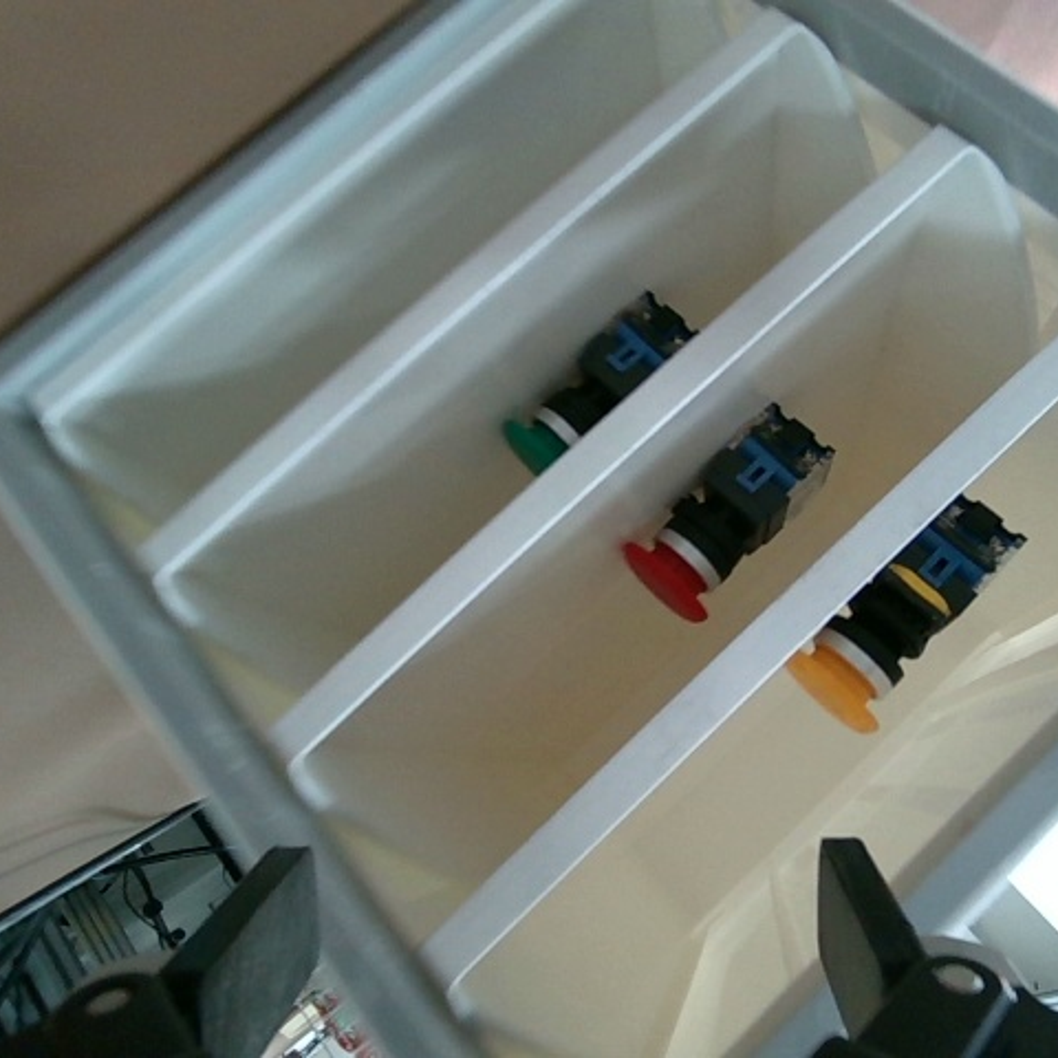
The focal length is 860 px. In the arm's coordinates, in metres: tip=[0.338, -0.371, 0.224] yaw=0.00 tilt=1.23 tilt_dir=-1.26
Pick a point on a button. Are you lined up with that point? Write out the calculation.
Button: pixel (884, 640)
Going straight down, the gripper lands at: (30, 171)
Gap right in the image ≈ 0.111 m
Gap up in the image ≈ -0.084 m
Image right, in the arm's axes = (cos(yaw), sin(yaw)) = (cos(0.00), sin(0.00)) = (1.000, 0.000)
Image up, in the arm's axes = (-sin(yaw), cos(yaw)) = (0.000, 1.000)
Move = gap right × image right + gap up × image up = 0.111 × (1.000, 0.000) + (-0.084) × (0.000, 1.000) = (0.111, -0.084) m
New position = tip + move = (0.338, -0.371) + (0.111, -0.084) = (0.449, -0.455) m
Distance to move = √(0.111² + (-0.084)²) = 0.139 m
Lined up (within 0.02 m)? 0.139 ≥ 0.02, so no
